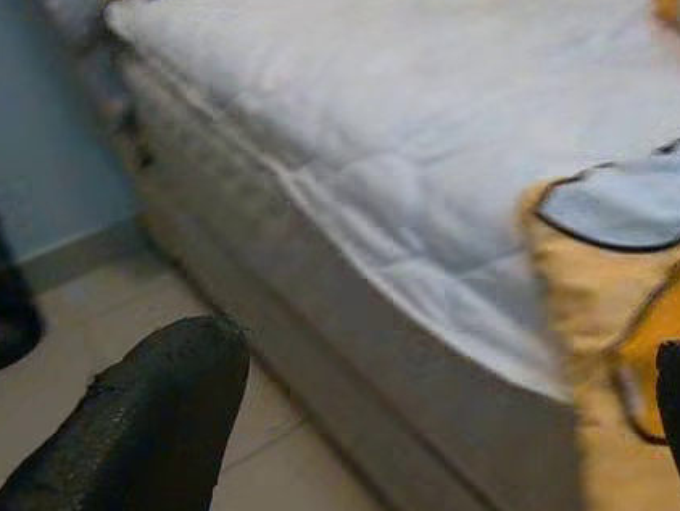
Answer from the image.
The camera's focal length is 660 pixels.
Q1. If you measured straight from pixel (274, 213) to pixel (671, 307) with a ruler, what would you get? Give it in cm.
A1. Roughly 53.3 centimeters

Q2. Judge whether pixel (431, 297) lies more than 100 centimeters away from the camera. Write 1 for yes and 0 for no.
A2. 0

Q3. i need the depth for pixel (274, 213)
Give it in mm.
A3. Roughly 822 millimeters

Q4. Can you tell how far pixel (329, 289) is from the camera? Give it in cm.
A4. Roughly 74.6 centimeters

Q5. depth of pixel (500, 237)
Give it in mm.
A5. Roughly 499 millimeters

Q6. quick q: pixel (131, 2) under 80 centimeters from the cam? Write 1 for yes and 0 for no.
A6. 0

